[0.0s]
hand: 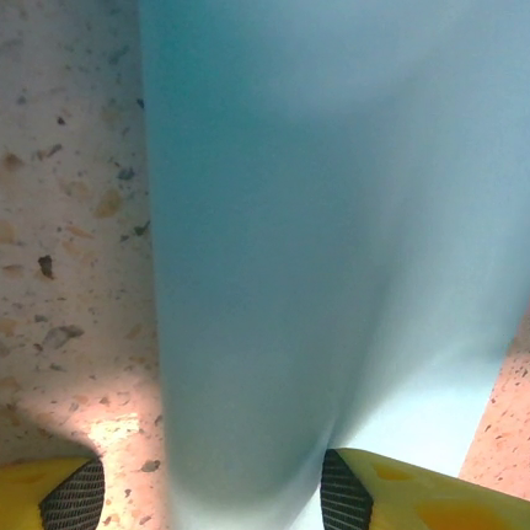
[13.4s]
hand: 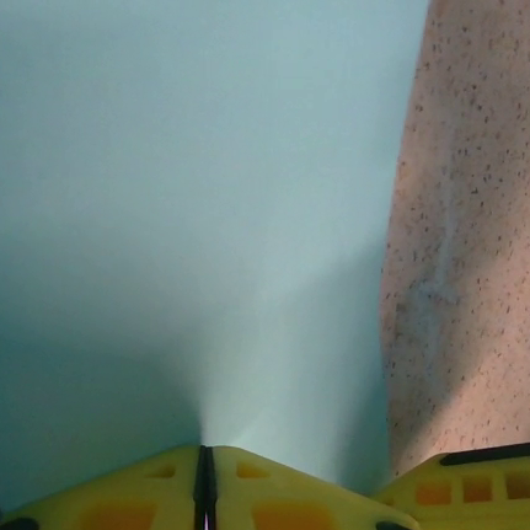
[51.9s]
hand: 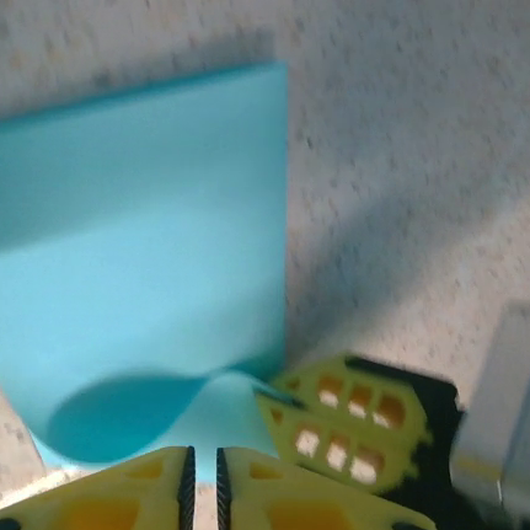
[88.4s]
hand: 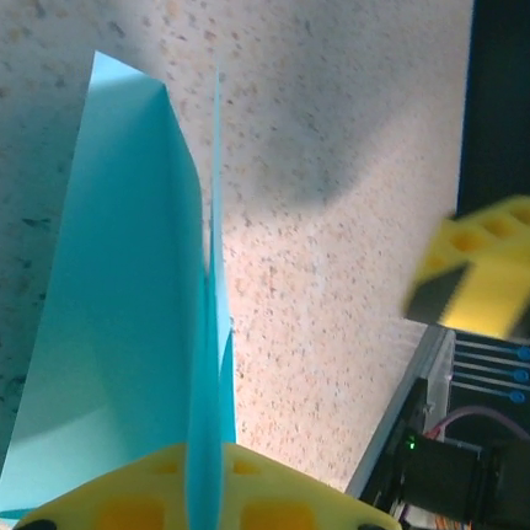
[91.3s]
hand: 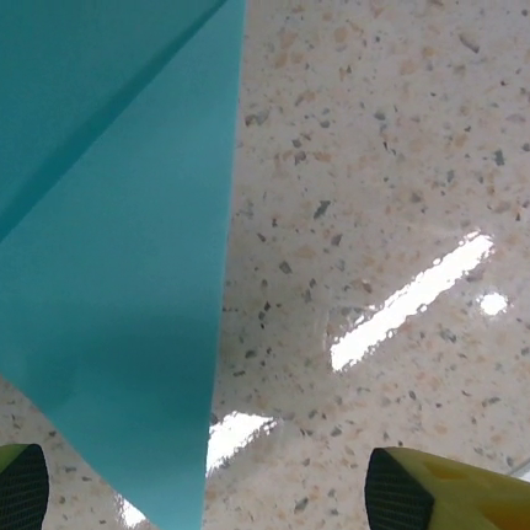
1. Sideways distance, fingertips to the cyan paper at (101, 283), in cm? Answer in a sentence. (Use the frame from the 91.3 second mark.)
With respect to the gripper tips, the lateral displacement of the cyan paper at (101, 283) is 2.8 centimeters to the left.
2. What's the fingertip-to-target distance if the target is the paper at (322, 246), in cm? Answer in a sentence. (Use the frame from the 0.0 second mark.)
The distance separating the paper at (322, 246) from the fingertips is 4.8 centimeters.
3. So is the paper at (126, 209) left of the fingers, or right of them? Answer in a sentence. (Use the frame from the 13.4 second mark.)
With the gripper as reference, the paper at (126, 209) sits to the left.
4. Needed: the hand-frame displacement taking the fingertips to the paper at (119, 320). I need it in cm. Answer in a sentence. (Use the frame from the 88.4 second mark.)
To bring the fingertips to the paper at (119, 320), the gripper must move 2.2 centimeters to the left, 1.1 centimeters up and 3.9 centimeters forward.
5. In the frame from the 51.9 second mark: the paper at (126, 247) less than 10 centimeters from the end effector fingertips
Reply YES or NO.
YES.
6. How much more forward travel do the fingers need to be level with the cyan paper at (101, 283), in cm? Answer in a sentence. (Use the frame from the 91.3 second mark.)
Measured along the approach axis, the fingertips are short of the cyan paper at (101, 283) by 4.8 centimeters.
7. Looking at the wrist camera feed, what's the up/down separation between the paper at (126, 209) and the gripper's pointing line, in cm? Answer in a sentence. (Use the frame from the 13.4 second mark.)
The gripper's vertical error to the paper at (126, 209), expressed in its own frame, is 5.2 centimeters up.
